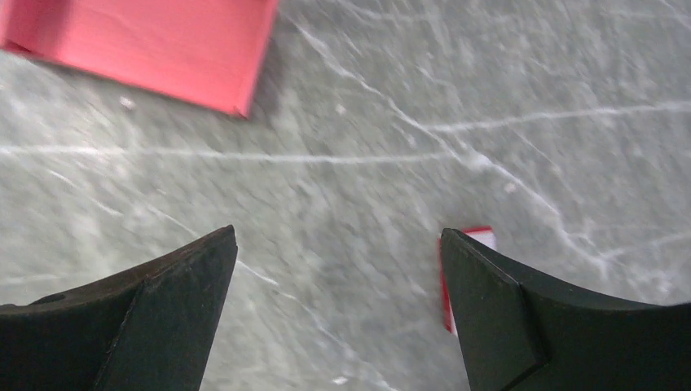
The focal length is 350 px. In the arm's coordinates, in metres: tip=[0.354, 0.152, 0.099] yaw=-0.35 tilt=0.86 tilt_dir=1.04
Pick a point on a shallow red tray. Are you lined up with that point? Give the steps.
Shallow red tray: pixel (181, 48)
Going straight down, the gripper lands at: (316, 218)
Error right in the picture ≈ -0.084 m
Error up in the picture ≈ 0.107 m
Picture right, in the arm's axes = (cos(yaw), sin(yaw)) = (cos(-0.35), sin(-0.35)) = (0.939, -0.343)
Picture up, in the arm's axes = (-sin(yaw), cos(yaw)) = (0.343, 0.939)
Move = error right × picture right + error up × picture up = -0.084 × (0.939, -0.343) + 0.107 × (0.343, 0.939) = (-0.042, 0.129) m
Target = tip + move = (0.354, 0.152) + (-0.042, 0.129) = (0.312, 0.281) m
Length of the move = √((-0.042)² + 0.129²) = 0.136 m
Lined up (within 0.02 m)? 0.136 ≥ 0.02, so no
